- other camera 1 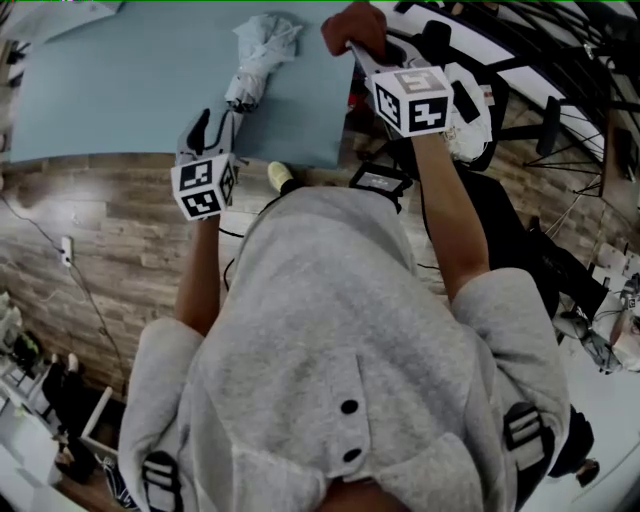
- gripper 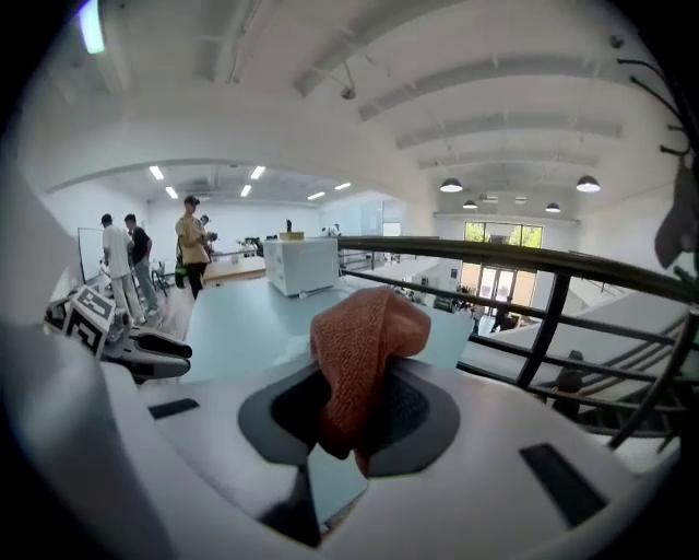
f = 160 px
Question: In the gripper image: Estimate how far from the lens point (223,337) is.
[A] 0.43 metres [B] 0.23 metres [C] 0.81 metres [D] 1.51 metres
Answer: [A]

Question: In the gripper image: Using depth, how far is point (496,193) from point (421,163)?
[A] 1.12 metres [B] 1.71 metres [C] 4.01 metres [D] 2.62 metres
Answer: [D]

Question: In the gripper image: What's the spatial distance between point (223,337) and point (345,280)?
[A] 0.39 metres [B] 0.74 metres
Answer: [B]

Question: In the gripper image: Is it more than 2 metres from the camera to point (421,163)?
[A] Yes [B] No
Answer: [A]

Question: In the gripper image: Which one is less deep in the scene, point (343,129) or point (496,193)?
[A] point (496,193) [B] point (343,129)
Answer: [B]

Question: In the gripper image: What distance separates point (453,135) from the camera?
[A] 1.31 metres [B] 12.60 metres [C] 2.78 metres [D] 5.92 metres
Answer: [C]

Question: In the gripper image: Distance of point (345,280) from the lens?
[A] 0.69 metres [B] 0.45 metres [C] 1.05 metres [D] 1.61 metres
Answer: [C]

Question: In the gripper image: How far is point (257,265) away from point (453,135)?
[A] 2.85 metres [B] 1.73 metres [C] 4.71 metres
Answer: [C]

